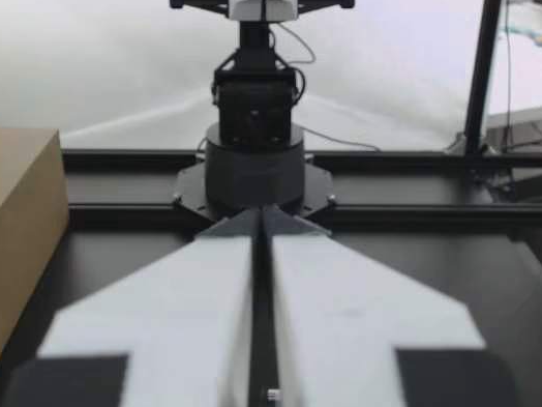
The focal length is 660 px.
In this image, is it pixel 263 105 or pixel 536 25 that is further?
pixel 536 25

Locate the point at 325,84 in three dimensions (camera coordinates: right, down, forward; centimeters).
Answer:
(8.6, -19.0, 105.0)

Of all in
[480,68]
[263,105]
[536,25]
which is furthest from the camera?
[536,25]

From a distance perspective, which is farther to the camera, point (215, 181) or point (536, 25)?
point (536, 25)

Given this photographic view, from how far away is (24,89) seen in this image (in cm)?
94.4

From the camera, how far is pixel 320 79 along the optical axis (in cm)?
104.9

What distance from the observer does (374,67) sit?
1001 mm

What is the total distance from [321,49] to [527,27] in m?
0.827

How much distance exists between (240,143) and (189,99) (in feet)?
1.044

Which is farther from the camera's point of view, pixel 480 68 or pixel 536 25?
pixel 536 25

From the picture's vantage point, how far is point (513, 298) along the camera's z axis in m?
0.665

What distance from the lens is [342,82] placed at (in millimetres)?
1036

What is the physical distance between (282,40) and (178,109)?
0.643 feet

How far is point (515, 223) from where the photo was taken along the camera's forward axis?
0.795m

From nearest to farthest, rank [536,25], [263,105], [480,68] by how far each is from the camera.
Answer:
[263,105]
[480,68]
[536,25]

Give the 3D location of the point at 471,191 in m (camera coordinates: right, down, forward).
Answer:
(0.265, -0.016, 0.874)

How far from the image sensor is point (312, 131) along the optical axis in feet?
3.370

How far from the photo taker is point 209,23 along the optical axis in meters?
0.997

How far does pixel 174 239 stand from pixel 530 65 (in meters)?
0.928

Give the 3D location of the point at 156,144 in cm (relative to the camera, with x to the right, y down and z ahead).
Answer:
(-17.4, -9.0, 100.7)

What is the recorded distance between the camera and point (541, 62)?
1359mm

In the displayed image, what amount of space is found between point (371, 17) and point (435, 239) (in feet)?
1.225

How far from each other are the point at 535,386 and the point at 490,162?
445mm
